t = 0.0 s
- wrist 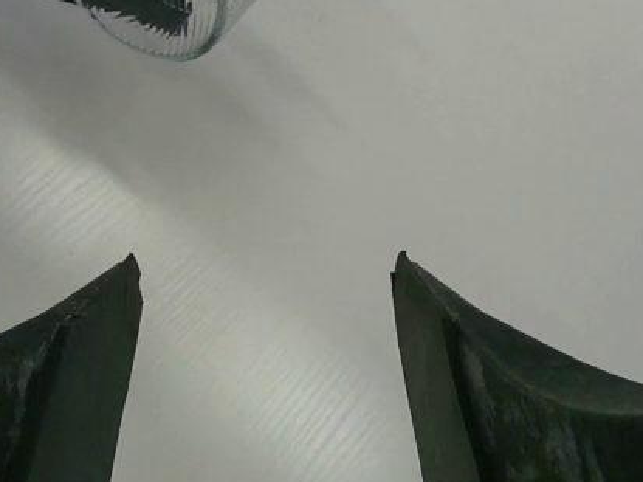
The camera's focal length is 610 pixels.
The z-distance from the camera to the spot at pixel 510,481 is 7.6 centimeters.
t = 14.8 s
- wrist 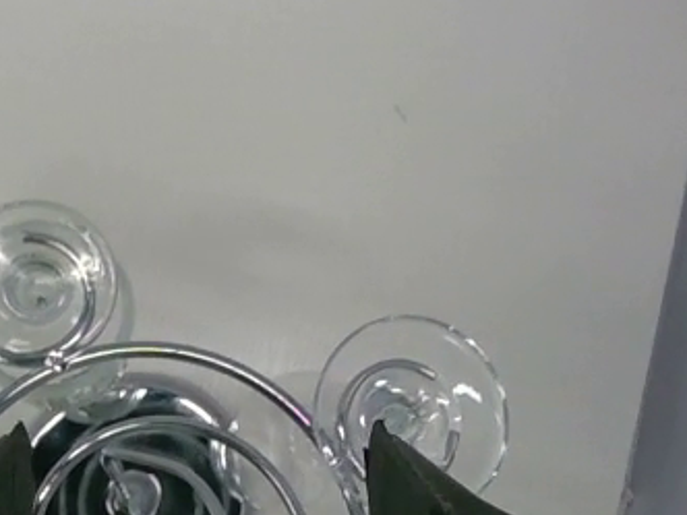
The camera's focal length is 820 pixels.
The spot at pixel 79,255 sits 26.7 centimeters from the camera.
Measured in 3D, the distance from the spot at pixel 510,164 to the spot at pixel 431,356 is 31.1 centimeters.
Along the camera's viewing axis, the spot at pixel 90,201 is 50.7 centimeters out.
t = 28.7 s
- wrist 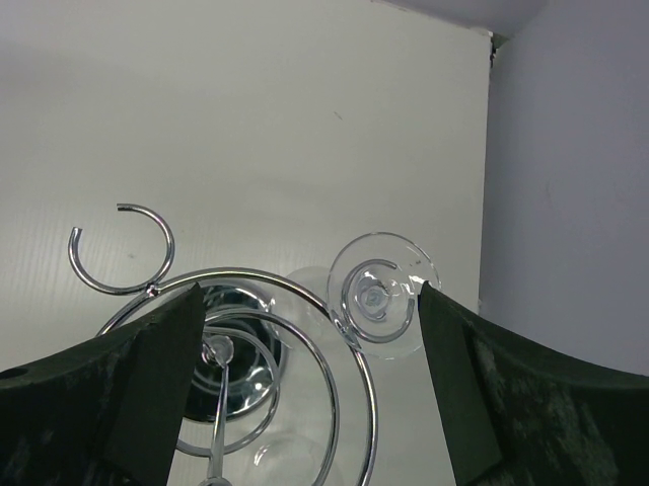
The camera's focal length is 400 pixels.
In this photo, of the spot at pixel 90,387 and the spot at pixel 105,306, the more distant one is the spot at pixel 105,306.
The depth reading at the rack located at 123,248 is 40.6 centimeters.
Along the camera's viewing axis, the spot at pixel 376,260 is 22.8 centimeters out.
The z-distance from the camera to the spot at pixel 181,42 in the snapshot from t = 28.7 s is 45.3 centimeters.
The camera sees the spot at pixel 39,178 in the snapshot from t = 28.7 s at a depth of 39.7 centimeters.
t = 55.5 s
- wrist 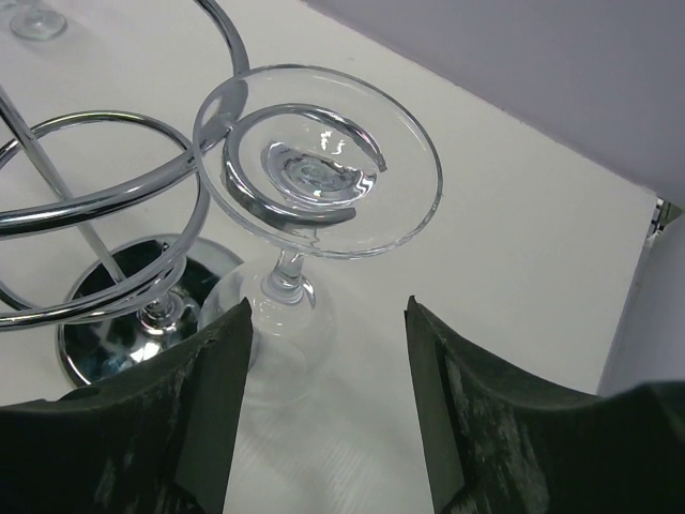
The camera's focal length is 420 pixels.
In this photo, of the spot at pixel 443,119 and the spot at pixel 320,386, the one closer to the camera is the spot at pixel 320,386.
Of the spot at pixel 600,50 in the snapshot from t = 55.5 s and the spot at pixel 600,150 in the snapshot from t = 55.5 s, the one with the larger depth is the spot at pixel 600,150 in the snapshot from t = 55.5 s.
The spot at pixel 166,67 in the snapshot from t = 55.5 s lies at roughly 47.2 centimeters from the camera.
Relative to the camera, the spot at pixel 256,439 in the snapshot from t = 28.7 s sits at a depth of 41.2 centimeters.
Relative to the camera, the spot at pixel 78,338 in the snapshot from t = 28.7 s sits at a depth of 38.5 centimeters.
